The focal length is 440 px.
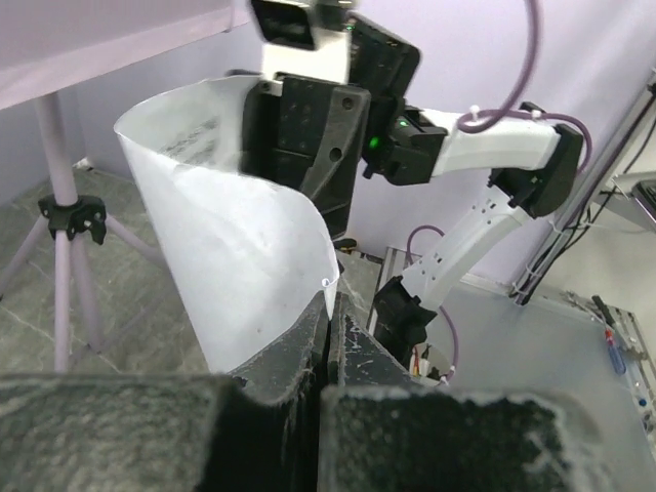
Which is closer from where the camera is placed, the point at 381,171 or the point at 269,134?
the point at 269,134

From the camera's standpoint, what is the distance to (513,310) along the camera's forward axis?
0.907 metres

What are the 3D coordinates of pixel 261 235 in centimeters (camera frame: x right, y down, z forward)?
(-2.4, -0.4, 16.4)

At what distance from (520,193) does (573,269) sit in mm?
578

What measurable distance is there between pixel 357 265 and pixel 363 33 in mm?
616

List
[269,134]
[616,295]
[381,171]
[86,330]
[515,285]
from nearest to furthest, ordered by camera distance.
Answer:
1. [269,134]
2. [381,171]
3. [86,330]
4. [515,285]
5. [616,295]

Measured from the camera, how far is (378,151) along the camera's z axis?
1.315 feet

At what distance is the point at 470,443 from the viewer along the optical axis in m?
0.031

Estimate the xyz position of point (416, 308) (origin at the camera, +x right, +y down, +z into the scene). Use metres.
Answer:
(0.129, 0.090, 0.634)

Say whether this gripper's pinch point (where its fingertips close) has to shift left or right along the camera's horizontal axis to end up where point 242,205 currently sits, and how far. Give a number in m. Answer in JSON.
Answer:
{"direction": "left", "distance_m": 0.034}

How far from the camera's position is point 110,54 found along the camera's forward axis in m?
0.373

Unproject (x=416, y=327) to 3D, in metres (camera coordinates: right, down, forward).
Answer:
(0.131, 0.120, 0.647)

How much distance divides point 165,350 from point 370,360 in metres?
0.651

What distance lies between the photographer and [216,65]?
82.7 centimetres

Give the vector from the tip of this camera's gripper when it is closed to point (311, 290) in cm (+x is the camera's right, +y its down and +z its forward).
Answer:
(-0.8, -0.3, 0.5)

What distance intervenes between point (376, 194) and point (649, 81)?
492mm

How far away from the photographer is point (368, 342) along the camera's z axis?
98 mm

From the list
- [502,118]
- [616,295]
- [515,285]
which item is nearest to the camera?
[502,118]

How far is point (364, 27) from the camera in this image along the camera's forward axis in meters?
0.341

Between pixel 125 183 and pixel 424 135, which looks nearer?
pixel 424 135

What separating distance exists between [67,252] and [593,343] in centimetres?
93.6

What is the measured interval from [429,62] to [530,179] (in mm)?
299

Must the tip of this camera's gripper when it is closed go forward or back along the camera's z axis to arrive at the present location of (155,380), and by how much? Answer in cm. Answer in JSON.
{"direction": "back", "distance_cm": 11.3}

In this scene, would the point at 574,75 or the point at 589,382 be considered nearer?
the point at 574,75

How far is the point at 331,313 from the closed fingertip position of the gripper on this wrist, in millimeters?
28

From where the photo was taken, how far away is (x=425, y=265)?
25.11 inches

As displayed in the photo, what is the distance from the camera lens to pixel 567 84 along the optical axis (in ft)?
2.314
